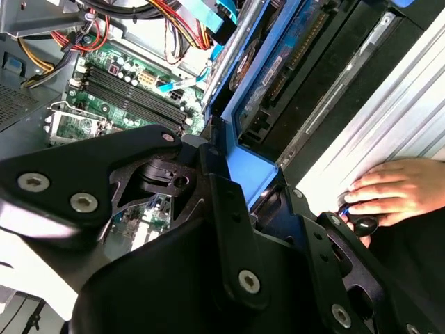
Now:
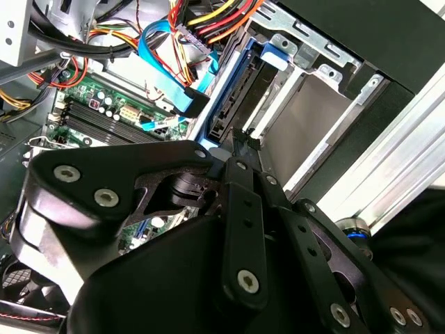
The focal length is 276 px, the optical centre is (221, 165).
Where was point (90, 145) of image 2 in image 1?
[108, 112]
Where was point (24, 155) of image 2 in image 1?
[46, 119]
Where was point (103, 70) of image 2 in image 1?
[122, 37]
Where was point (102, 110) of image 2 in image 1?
[121, 76]
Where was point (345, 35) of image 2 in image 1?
out of view
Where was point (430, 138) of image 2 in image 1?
[434, 107]
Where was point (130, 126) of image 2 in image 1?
[146, 93]
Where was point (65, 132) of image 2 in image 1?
[84, 99]
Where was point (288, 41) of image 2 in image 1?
out of view
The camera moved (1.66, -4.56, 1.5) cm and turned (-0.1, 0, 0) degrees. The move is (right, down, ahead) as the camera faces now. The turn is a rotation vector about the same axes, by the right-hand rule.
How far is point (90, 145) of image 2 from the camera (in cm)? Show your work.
Match in image 1: (108, 112)
Lens distortion: small
Without the rotation = (108, 112) rotated by (0.1, 0, 0) degrees = (108, 112)
Shift in y = 112 − 145 = -33 px
Pixels from centre = 112 − 165 = -53 px
Depth = (focal length × move down − pixels from centre × move ahead) ÷ shift = (276 × (-4.56) − (-53) × 1.5) ÷ (-33) = (-1258.56 − (-79.5)) ÷ (-33) = -1179.06 ÷ (-33) = 35.7 cm
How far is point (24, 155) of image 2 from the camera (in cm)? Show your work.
Match in image 1: (46, 119)
Lens distortion: small
Without the rotation = (46, 119) rotated by (0.1, 0, 0) degrees = (46, 119)
Shift in y = 119 − 155 = -36 px
Pixels from centre = 119 − 165 = -46 px
Depth = (focal length × move down − pixels from centre × move ahead) ÷ shift = (276 × (-4.56) − (-46) × 1.5) ÷ (-36) = (-1258.56 − (-69)) ÷ (-36) = -1189.56 ÷ (-36) = 33.0 cm
